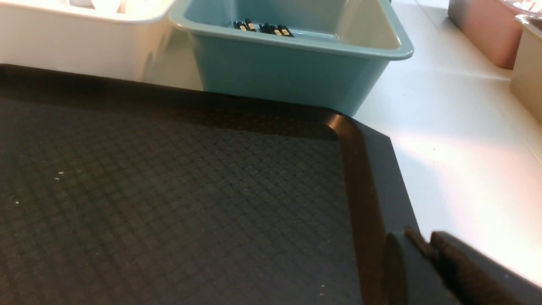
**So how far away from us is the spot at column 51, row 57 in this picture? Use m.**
About 0.393 metres

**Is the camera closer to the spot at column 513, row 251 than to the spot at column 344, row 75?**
Yep

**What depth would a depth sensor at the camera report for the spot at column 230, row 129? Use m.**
About 0.379 metres

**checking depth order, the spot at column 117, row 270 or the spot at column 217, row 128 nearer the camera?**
The spot at column 117, row 270

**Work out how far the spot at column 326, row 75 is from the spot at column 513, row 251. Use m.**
About 0.221 metres

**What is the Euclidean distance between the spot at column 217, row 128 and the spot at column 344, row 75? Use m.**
About 0.136 metres

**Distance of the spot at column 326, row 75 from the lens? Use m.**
About 0.379 metres

